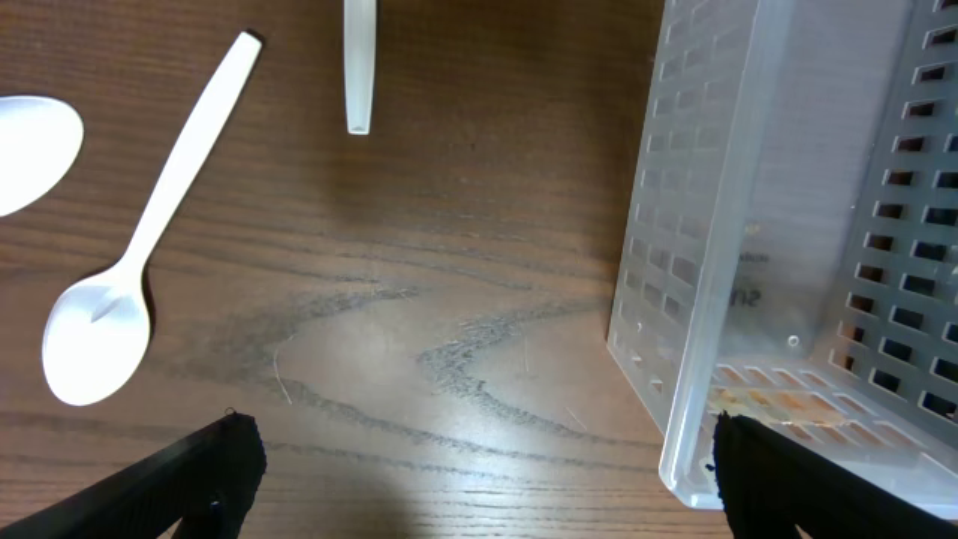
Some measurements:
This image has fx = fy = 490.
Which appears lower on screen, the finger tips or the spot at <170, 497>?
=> the spot at <170, 497>
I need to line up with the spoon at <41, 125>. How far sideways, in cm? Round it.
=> left 16
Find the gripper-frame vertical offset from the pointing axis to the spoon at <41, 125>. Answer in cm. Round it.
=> up 4
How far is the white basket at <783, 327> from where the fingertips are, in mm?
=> 191
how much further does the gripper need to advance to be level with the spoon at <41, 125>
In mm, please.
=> 110
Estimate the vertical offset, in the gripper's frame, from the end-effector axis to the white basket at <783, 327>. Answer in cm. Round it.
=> down 5
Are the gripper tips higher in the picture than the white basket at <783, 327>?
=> no
